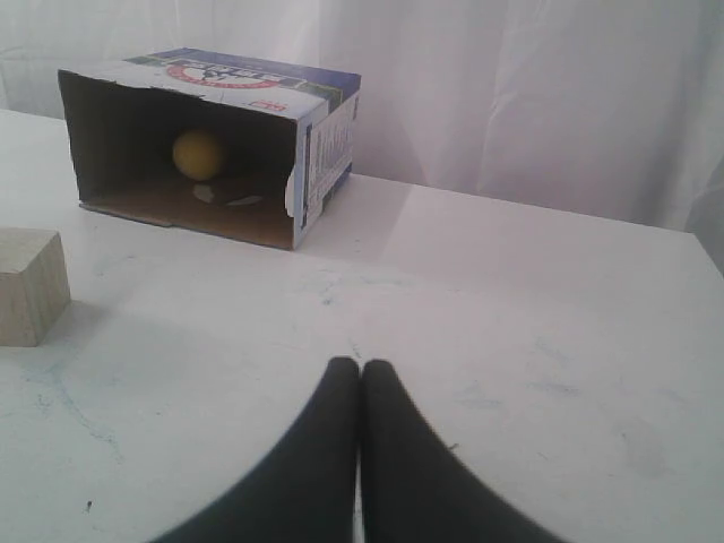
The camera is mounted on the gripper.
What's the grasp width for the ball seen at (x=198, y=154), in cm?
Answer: Looks like 6.0 centimetres.
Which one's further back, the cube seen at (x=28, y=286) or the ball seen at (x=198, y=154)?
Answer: The ball lies farther out.
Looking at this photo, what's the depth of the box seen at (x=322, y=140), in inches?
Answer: Approximately 22.6 inches.
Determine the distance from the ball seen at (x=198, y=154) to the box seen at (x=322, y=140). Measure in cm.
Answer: I'd say 19.0 centimetres.
